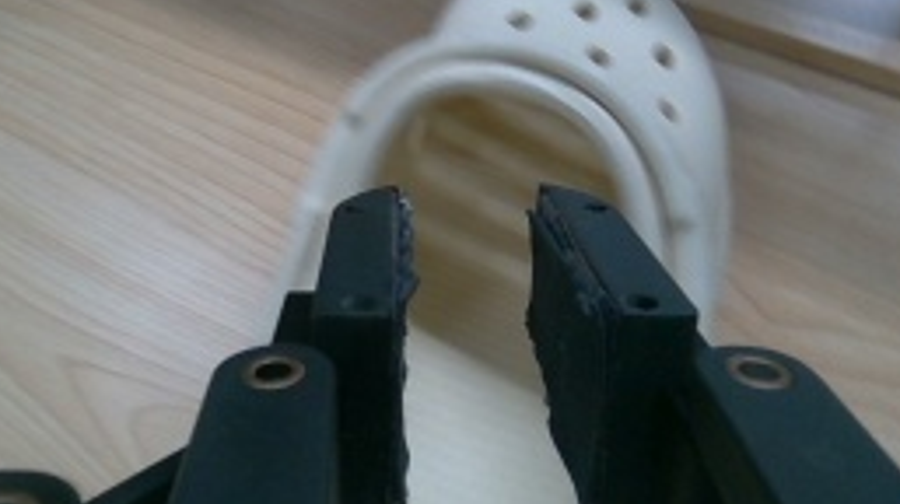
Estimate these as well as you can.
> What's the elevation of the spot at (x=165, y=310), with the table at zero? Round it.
Its height is 0 centimeters.
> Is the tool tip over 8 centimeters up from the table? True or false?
True.
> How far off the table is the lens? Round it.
It's 21 centimeters up.
